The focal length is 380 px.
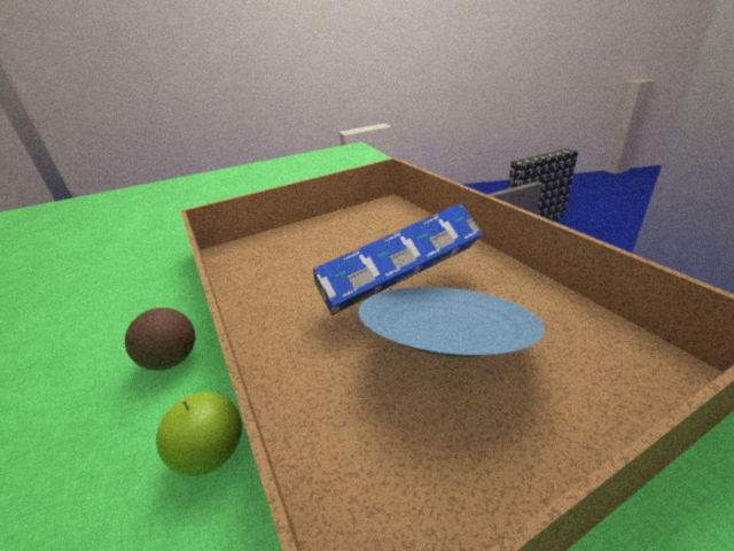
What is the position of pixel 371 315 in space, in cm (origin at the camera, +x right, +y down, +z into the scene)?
(0.4, 3.9, 37.3)

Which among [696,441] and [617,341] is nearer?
[696,441]

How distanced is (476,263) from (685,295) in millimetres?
232

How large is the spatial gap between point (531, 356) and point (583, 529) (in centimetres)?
16.4

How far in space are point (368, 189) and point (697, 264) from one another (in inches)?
44.30

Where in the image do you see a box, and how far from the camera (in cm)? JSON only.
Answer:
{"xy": [395, 257], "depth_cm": 43.4}

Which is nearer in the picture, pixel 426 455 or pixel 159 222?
pixel 426 455

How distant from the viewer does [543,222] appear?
1.539 ft

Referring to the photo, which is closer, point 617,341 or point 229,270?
point 617,341

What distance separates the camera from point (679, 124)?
112.1 centimetres

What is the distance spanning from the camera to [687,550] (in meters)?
0.239

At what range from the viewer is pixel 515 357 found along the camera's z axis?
0.381 m

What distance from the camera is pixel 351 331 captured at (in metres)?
0.436

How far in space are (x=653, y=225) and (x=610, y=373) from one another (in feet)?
3.956

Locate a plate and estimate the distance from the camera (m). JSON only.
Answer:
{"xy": [451, 321], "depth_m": 0.393}

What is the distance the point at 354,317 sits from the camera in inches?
17.96

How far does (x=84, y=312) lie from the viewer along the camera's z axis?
51.9 cm

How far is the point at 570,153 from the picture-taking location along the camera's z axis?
2077mm

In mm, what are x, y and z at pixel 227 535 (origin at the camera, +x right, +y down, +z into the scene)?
(-99, 185, 270)

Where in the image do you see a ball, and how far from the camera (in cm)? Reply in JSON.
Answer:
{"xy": [159, 339], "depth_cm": 37.7}
